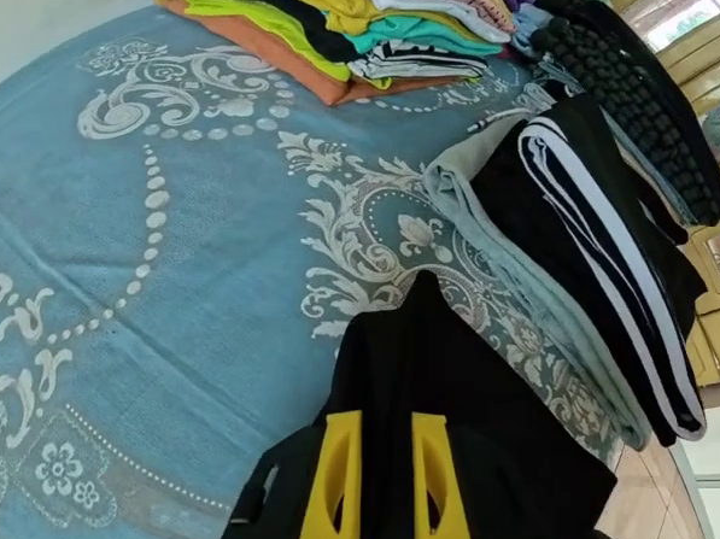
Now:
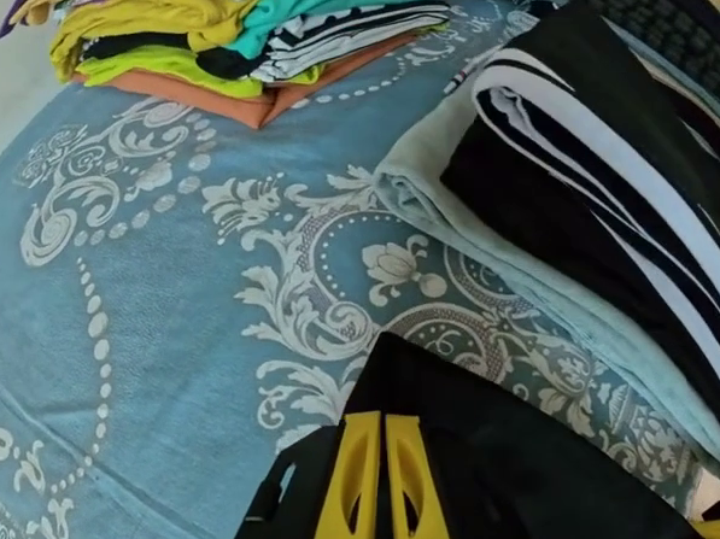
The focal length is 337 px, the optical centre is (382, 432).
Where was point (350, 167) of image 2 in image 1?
[395, 158]
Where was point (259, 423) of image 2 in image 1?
[302, 311]
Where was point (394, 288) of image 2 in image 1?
[417, 247]
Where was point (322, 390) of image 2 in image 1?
[357, 299]
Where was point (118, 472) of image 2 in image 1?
[143, 328]
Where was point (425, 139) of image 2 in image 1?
[463, 154]
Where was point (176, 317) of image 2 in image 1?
[241, 214]
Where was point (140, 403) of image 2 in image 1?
[188, 271]
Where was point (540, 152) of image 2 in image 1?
[546, 183]
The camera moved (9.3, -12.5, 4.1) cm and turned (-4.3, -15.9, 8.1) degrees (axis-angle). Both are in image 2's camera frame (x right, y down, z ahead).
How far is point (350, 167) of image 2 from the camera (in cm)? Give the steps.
Same point in image 1: (395, 158)
Lens distortion: too large to triangulate
Estimated depth ≈ 28.0 cm
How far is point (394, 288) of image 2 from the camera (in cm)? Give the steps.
Same point in image 1: (417, 247)
Lens distortion: too large to triangulate
Estimated depth ≈ 28.1 cm
